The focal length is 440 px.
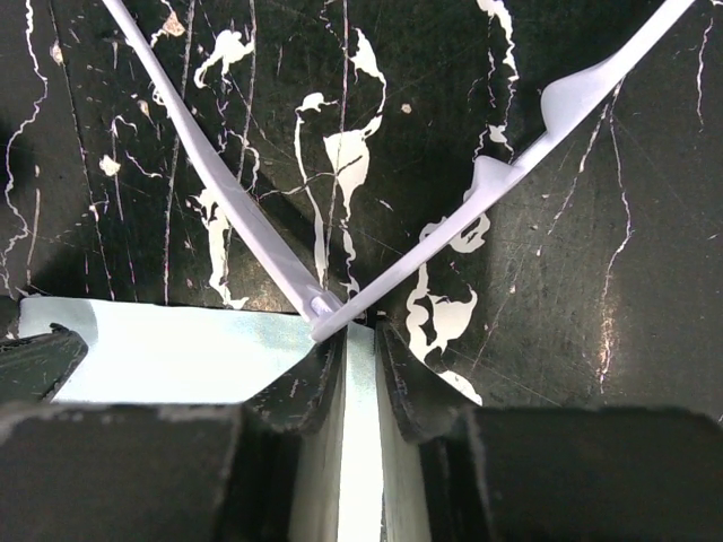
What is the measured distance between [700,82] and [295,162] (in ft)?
0.393

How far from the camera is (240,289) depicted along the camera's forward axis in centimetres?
15.3

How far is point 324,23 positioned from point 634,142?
0.321 feet

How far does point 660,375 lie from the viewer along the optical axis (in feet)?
0.484

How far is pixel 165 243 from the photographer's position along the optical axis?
151 millimetres

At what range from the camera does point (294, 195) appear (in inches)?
5.63

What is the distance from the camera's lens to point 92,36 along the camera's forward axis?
13.6cm

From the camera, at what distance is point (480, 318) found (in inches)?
5.83

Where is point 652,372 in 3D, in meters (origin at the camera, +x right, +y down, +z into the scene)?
(0.096, 0.032, 0.147)

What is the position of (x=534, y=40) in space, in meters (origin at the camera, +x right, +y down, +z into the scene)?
(0.048, -0.067, 0.125)

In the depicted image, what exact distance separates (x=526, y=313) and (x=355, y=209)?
0.066 meters

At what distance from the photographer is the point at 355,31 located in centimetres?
12.9

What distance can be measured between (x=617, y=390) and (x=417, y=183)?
0.098 meters

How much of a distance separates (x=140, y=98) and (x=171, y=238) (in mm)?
45

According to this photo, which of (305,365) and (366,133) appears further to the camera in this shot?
(366,133)

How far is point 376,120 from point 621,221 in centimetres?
8.2

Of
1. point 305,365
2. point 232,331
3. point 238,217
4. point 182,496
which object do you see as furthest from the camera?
point 232,331

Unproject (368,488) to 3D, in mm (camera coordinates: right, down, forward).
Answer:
(1, 82, 169)

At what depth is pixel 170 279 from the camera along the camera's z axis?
0.508 ft

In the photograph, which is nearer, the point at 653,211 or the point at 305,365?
the point at 305,365

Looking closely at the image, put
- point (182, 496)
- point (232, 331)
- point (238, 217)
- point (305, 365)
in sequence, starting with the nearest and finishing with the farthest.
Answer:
point (182, 496), point (305, 365), point (238, 217), point (232, 331)

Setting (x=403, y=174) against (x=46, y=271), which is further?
(x=46, y=271)

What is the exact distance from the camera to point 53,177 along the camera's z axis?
0.149 metres
